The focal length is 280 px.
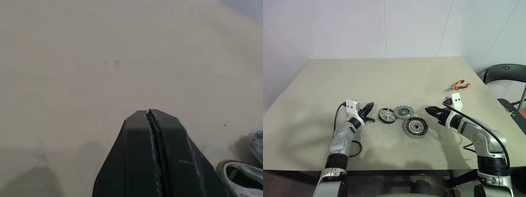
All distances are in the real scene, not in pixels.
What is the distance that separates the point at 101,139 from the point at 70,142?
19mm

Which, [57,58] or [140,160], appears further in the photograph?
[57,58]

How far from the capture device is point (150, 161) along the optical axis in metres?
0.067

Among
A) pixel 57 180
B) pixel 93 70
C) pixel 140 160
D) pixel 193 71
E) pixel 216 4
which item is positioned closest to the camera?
pixel 140 160

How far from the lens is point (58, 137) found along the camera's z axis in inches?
6.03

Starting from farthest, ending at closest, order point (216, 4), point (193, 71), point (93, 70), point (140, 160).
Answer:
point (216, 4) → point (193, 71) → point (93, 70) → point (140, 160)

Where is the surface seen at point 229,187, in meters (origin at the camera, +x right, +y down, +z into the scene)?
(0.044, 0.040, 0.128)

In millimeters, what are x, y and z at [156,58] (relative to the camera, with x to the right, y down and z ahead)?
(26, -41, 292)

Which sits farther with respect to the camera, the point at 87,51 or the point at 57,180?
the point at 87,51

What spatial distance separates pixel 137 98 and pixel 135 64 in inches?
2.35

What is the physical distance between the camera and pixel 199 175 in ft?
0.215

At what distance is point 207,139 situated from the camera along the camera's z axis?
0.643 ft

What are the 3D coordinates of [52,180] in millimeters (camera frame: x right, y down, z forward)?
(-37, 38, 128)

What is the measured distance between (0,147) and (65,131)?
0.036 m

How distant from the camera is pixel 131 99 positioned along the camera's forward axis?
0.210 metres

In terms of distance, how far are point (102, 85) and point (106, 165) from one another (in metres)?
0.147

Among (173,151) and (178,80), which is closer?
(173,151)

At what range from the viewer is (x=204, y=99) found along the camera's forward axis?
0.799 feet

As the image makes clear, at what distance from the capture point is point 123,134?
79 millimetres

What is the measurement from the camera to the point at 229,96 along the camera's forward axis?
265 millimetres

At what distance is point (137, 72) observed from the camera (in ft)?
0.823

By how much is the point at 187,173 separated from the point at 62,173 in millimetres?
85
